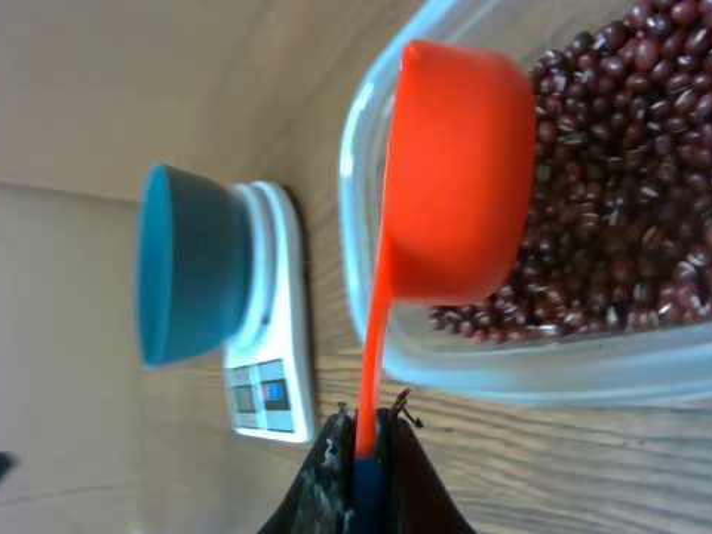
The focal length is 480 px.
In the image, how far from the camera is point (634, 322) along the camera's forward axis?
128 millimetres

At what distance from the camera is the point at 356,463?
0.238ft

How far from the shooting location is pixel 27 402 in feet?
3.267

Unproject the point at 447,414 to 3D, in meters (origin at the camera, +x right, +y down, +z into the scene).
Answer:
(0.046, 0.074, 0.238)

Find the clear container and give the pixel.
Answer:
(622, 364)

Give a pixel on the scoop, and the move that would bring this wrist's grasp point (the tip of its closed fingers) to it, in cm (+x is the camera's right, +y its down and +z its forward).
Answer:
(460, 163), offset (1.6, -5.5, -0.1)

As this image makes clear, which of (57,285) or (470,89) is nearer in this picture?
(470,89)

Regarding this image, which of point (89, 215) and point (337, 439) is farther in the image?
point (89, 215)

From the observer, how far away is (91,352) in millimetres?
1059

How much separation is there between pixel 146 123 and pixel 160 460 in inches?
22.44

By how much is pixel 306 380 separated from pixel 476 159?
0.948 feet

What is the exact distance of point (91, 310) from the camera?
1.066 meters

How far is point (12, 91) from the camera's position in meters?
0.664

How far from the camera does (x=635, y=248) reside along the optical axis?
0.434 ft

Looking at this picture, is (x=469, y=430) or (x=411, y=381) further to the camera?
(x=469, y=430)

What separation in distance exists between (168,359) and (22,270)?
83.5 cm

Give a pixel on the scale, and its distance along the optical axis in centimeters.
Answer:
(275,297), 37.5 centimeters

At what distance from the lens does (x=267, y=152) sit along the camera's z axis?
481mm

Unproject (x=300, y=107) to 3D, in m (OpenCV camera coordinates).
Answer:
(-0.047, -0.138, 0.418)

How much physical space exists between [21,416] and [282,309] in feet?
2.982
